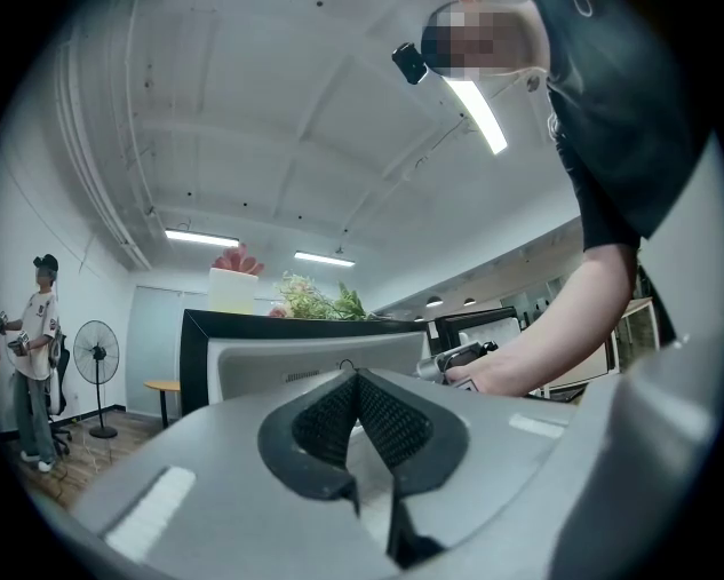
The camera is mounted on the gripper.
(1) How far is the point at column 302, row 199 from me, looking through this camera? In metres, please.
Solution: Approximately 3.096 m.
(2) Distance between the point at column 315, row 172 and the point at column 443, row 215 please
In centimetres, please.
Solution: Roughly 291.9 cm.
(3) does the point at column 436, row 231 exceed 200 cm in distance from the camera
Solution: yep
